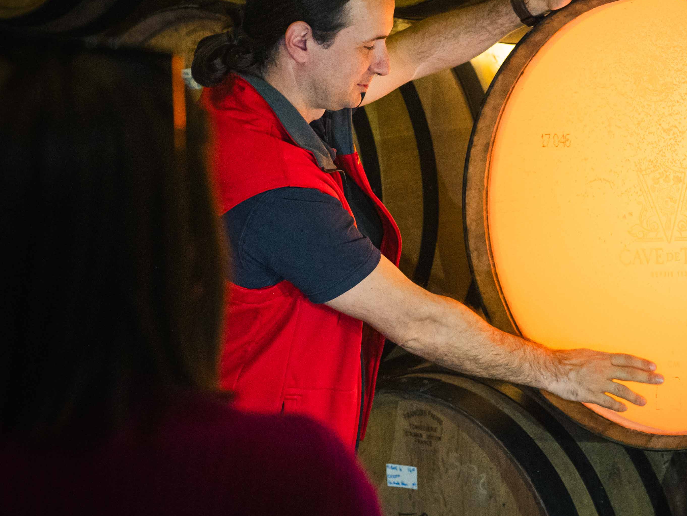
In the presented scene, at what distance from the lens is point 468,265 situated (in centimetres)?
243

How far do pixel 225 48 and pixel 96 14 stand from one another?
74 cm

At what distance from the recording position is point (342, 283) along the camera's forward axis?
1999mm

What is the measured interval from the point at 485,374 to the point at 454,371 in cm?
25

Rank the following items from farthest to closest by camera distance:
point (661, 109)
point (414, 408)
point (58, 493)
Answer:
point (414, 408)
point (661, 109)
point (58, 493)

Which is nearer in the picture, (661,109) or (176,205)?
(176,205)

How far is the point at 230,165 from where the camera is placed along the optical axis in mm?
2072

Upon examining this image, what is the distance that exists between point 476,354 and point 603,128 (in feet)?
1.50

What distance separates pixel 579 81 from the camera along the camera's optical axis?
1.91 meters

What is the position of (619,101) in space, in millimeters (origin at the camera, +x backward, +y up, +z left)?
(-1870, 263, -464)

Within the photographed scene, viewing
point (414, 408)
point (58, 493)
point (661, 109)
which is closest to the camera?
point (58, 493)

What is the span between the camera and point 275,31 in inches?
86.2

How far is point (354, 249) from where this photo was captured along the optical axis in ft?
6.55

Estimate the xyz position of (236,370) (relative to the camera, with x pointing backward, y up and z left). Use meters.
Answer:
(-2.15, -0.21, 0.20)

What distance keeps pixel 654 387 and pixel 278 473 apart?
1.16 meters

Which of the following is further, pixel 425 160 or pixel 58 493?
pixel 425 160

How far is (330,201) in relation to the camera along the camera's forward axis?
201cm

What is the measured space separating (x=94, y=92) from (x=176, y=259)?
0.15 m

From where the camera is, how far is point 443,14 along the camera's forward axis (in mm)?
2317

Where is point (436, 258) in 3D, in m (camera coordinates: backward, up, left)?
(-2.53, 0.00, -0.21)

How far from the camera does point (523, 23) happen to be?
83.1 inches

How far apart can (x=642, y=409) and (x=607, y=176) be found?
1.32ft

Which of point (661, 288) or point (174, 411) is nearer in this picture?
point (174, 411)
